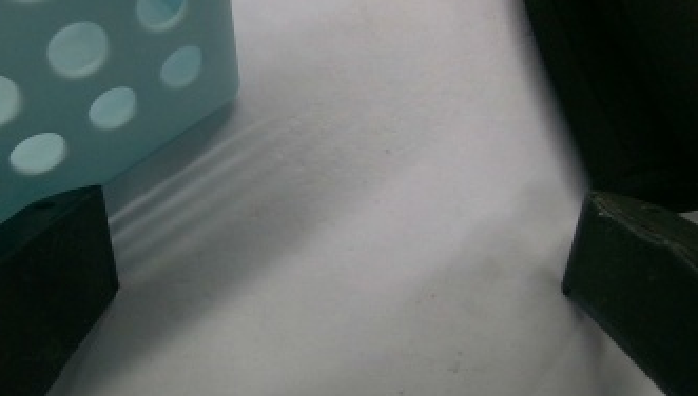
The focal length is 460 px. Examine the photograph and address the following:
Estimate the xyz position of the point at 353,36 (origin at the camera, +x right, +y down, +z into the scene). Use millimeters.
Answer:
(1, -42, 123)

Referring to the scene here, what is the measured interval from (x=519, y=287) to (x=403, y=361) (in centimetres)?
2.9

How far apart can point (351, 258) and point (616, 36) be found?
2.92 inches

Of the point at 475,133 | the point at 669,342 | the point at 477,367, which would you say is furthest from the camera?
the point at 475,133

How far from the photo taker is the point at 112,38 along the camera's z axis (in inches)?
2.68

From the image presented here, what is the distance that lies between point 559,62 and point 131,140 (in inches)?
4.08

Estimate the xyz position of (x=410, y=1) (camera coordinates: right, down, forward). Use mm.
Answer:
(17, -55, 131)

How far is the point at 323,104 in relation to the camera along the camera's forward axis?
0.112m

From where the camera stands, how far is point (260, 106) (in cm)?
11.0

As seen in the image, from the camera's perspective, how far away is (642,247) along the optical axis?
69mm

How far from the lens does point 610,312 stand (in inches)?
3.01

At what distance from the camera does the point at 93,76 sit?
7.0 centimetres

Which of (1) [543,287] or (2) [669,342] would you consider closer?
(2) [669,342]

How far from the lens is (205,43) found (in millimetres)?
85

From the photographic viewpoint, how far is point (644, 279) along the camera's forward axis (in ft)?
0.228

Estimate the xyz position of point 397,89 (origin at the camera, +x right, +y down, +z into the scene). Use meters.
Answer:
(0.012, -0.027, 0.116)

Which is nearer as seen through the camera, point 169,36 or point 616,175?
point 169,36

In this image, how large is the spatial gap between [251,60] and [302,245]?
52 millimetres

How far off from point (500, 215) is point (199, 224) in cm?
6.6

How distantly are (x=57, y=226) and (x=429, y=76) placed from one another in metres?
0.091

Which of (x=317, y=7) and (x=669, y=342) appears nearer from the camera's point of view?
(x=669, y=342)

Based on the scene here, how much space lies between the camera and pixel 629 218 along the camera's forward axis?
0.073m

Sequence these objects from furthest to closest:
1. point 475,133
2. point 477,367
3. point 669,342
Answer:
point 475,133, point 477,367, point 669,342
